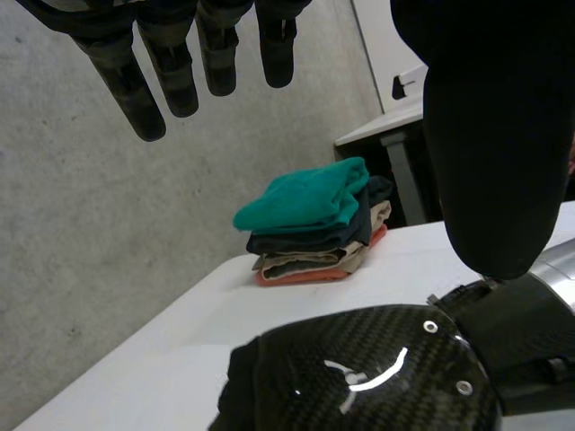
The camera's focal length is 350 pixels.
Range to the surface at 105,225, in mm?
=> roughly 715 mm
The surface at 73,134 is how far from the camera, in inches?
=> roughly 27.2 in
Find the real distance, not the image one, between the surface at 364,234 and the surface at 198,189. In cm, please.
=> roughly 52.2 cm
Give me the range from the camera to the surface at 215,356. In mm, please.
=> roughly 518 mm
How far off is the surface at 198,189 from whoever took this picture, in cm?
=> roughly 95.1 cm
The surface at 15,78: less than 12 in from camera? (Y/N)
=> N
